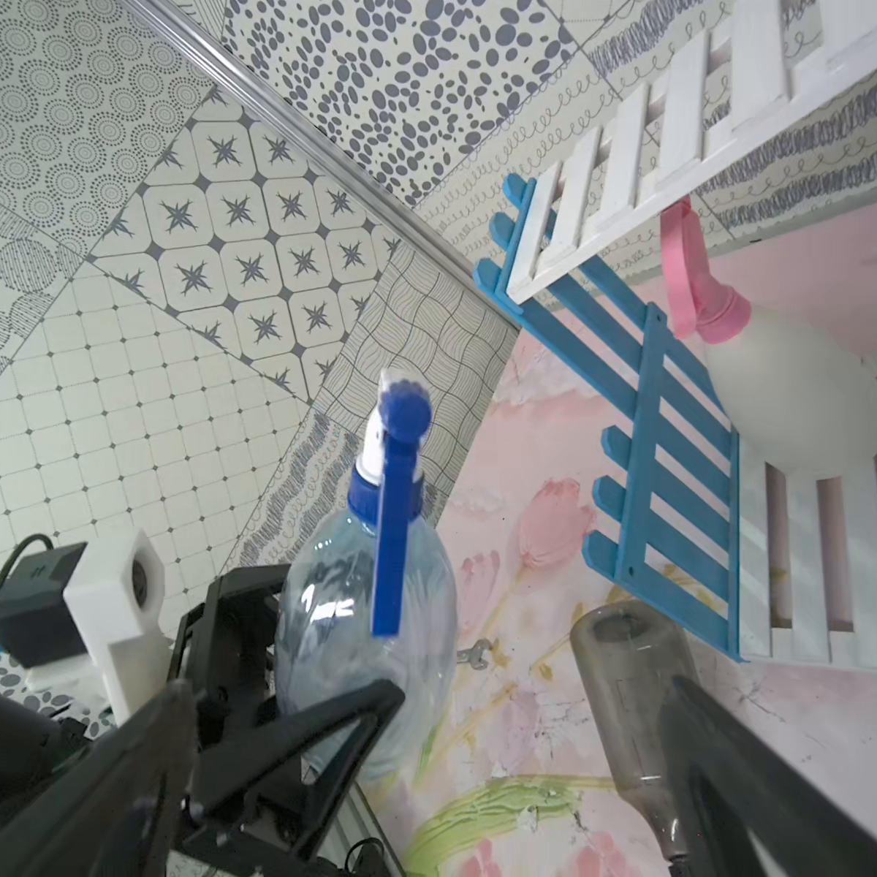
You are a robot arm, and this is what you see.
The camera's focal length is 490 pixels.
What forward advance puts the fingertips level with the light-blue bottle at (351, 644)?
3.1 in

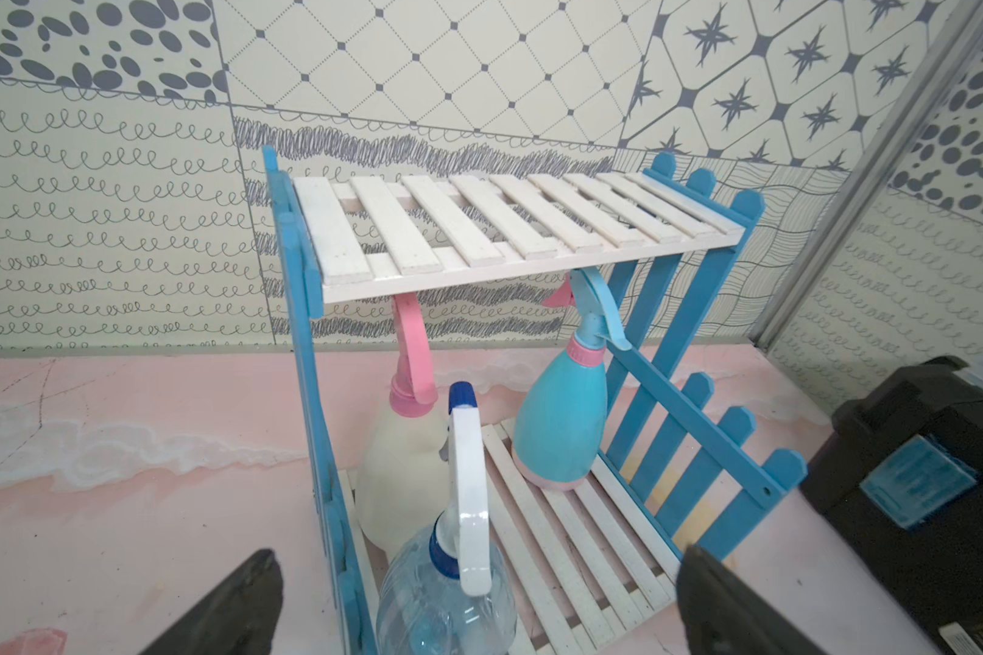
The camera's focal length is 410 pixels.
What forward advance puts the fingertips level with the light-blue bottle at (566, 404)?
9.0 in

